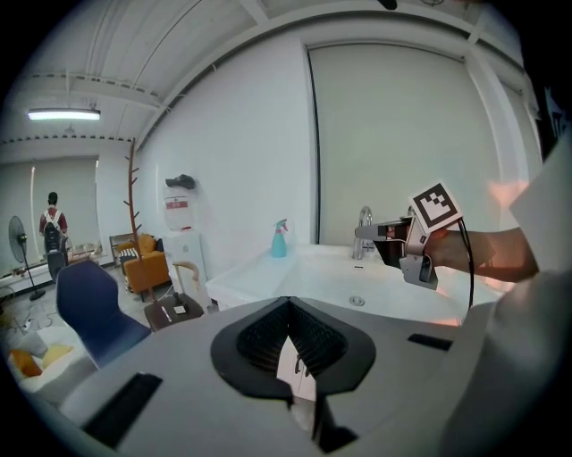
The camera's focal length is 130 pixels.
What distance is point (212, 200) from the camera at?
1.057 meters.
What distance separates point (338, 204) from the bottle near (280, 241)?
0.437 meters.
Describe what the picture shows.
A fisheye view of a room with a white sink, where an arm with a gripper device and a square marker reaches near the faucet, while a person stands in the background.
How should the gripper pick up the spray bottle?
Grip it gently around the body or neck, keeping it upright and avoiding the trigger.
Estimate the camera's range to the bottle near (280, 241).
0.722 meters.
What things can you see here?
Sink, faucet, spray bottle, blue chair, fan, coat stand, water dispenser, person, gripper, square marker
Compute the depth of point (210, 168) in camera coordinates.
1.026 meters.
